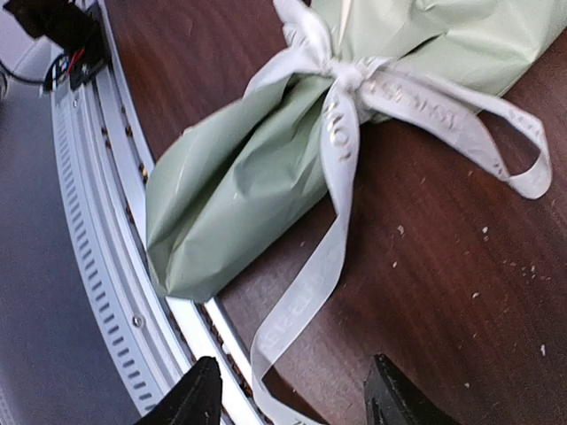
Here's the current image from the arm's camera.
1. What's the camera depth reading for the spot at pixel <459, 282>, in centimetres? Digits only.
17.3
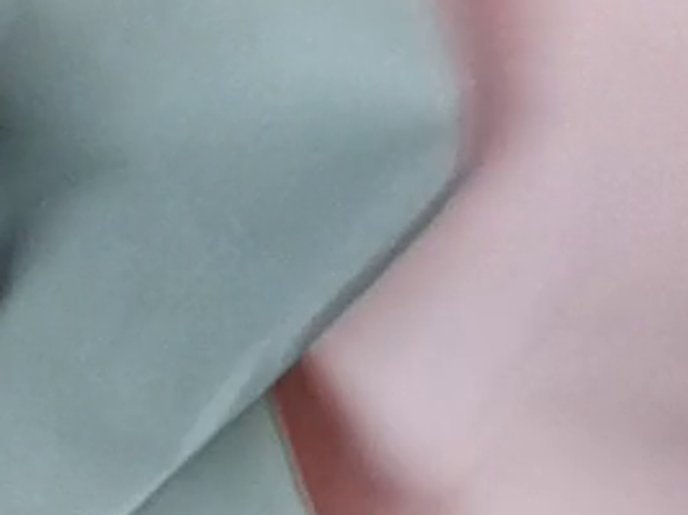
2. What's the camera depth reading for the spot at pixel <477, 467>, in centimetres? Digits only.
15.3
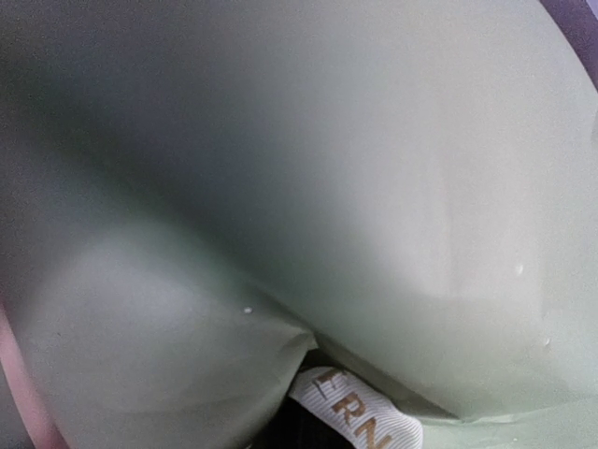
3. What's the camera depth reading for the spot at pixel <532, 339>, in centimetres? Digits only.
8.3
